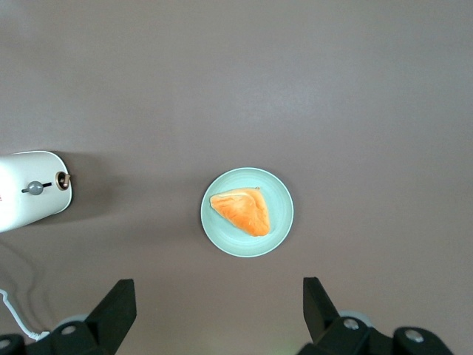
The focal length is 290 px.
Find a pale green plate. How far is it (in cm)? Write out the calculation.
Position in the image: (230, 239)
Endpoints: (201, 212), (293, 212)
Apparent size = 293 − 201 = 92 px
Real size ≈ 20.0 cm
Distance = focal length × real size ÷ apparent size = 290 × 20.0 ÷ 92 = 63.0 cm
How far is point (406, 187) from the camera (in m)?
0.64
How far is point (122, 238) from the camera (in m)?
0.64
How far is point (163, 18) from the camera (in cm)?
57.5
